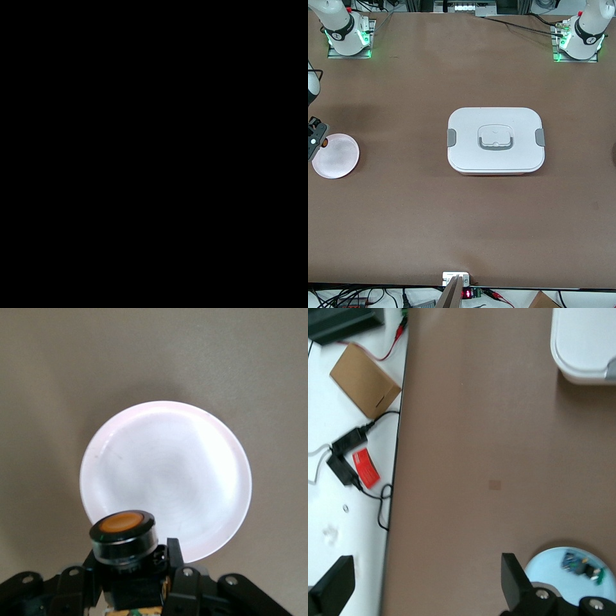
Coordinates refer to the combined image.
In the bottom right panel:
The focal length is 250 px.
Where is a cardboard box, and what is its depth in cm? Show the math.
Position in the image: (365, 380)
Edge pixels: (341, 357), (388, 407)
Size in pixels = sqrt((388 - 341)^2 + (407 - 357)^2) = 69 px
Real size: about 20.6 cm
Distance = focal length * real size / size in pixels = 250 * 20.6 / 69 = 74.6 cm
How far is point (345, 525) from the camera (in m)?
0.780
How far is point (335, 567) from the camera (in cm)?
13.2
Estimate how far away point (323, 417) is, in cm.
80.6
